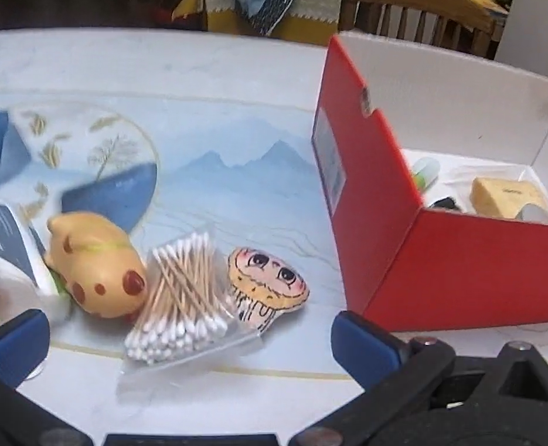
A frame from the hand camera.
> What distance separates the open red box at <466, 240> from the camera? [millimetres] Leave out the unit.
209
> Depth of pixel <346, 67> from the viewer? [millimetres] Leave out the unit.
306
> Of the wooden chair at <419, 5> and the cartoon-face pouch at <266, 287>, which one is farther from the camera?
wooden chair
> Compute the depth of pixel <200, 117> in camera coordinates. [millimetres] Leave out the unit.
416
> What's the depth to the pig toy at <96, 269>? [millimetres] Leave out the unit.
219
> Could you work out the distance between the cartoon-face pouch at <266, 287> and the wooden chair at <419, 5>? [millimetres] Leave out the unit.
1034
